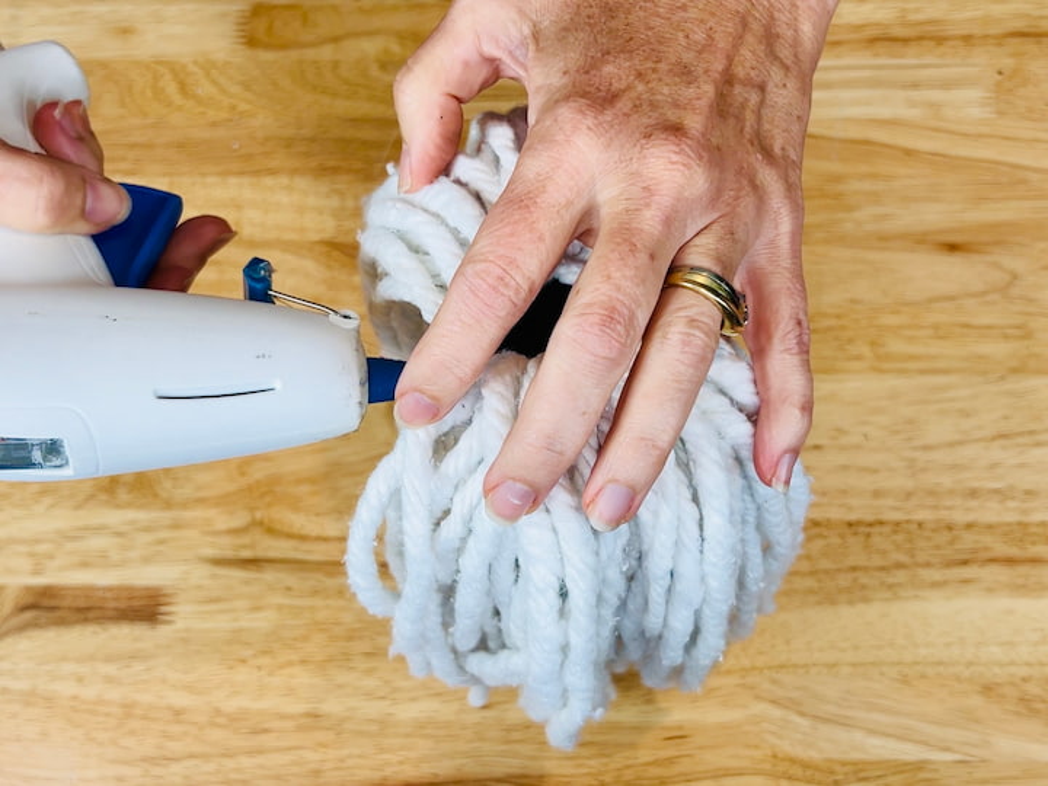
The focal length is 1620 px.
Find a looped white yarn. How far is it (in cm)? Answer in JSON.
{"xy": [552, 556], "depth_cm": 38.9}
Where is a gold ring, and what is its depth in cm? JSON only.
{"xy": [713, 296], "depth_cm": 38.9}
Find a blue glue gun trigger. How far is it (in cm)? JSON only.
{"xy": [140, 235], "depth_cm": 43.8}
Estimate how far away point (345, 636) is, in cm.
47.7
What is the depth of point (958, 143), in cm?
53.3
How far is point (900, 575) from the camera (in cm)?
48.1
